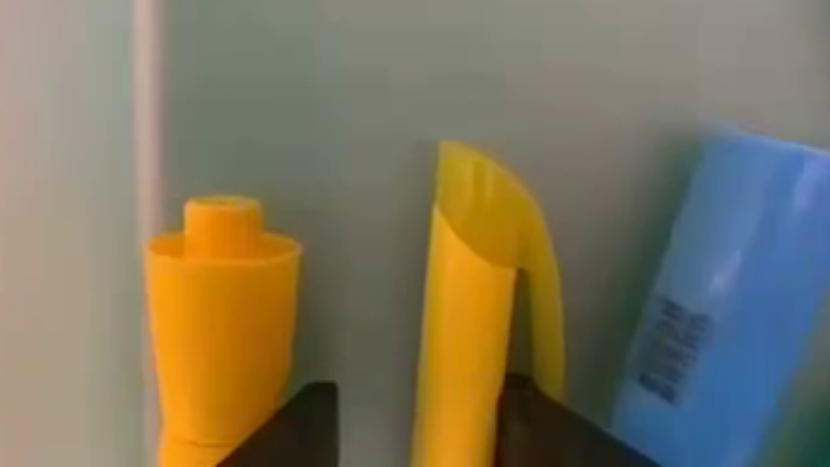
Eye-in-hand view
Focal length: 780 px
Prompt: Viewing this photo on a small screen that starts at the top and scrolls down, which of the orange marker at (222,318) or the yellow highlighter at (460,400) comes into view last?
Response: the yellow highlighter

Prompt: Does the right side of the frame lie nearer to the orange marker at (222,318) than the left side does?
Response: no

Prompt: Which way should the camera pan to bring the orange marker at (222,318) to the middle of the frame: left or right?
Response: left

